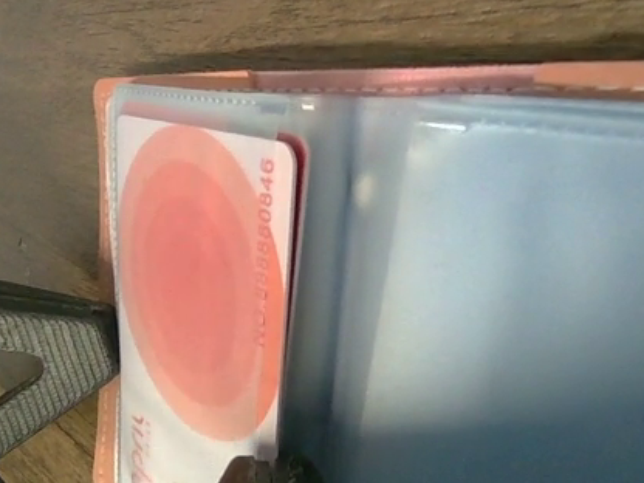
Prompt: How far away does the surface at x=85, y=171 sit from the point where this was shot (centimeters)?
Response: 15.4 centimeters.

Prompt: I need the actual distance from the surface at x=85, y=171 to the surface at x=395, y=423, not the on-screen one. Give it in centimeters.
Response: 10.7 centimeters.

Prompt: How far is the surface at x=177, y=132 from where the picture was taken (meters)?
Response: 0.107 meters.

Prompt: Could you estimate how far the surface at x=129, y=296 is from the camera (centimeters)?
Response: 12.0 centimeters.

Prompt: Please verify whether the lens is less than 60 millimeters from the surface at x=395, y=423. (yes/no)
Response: No.

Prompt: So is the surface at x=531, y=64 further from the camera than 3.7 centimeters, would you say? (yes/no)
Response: Yes.

